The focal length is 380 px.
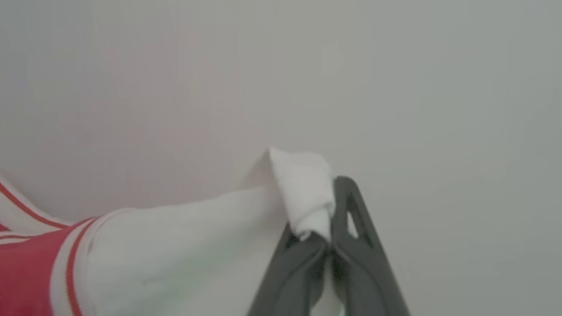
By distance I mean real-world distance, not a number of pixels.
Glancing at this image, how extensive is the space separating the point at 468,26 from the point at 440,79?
0.132 feet

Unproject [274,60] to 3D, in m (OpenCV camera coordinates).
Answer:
(-0.005, -0.076, 0.291)

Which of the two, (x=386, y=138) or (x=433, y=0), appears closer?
(x=433, y=0)

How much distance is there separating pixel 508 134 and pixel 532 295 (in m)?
0.160

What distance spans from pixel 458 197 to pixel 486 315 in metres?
0.130

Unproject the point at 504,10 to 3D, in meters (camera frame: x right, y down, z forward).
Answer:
(0.151, -0.099, 0.235)

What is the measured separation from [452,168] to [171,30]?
0.807ft

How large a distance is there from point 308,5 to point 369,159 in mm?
124

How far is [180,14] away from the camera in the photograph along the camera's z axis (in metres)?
0.299

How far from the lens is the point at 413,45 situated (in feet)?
0.837

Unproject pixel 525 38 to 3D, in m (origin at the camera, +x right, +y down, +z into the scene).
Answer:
(0.166, -0.081, 0.237)

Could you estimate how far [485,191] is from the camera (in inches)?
11.08

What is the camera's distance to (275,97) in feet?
0.996

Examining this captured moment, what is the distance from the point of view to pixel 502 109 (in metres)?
0.255

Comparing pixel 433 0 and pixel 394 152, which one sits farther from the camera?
pixel 394 152

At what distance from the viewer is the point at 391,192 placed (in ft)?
0.986

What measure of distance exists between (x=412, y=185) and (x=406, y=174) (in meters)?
0.011

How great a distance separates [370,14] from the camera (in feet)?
0.841

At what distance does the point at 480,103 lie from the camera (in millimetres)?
257

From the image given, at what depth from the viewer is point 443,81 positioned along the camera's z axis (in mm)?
258
